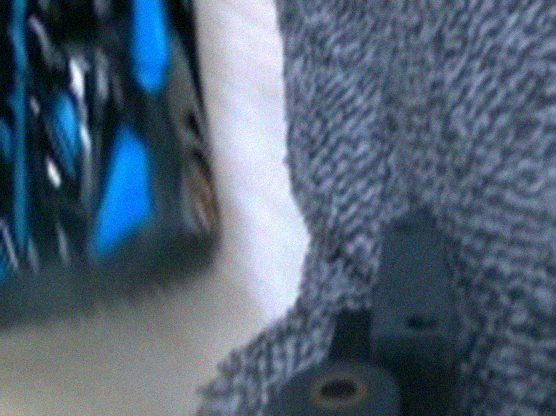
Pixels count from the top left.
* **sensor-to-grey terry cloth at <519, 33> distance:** 7.6 cm
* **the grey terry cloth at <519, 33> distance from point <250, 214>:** 12.7 cm
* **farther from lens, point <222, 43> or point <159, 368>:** point <222, 43>
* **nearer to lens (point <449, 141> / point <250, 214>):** point <449, 141>
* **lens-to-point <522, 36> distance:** 7.6 cm
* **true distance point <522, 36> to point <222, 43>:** 15.7 cm
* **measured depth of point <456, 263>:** 7.7 cm
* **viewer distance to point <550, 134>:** 7.4 cm
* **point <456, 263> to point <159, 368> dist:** 12.3 cm
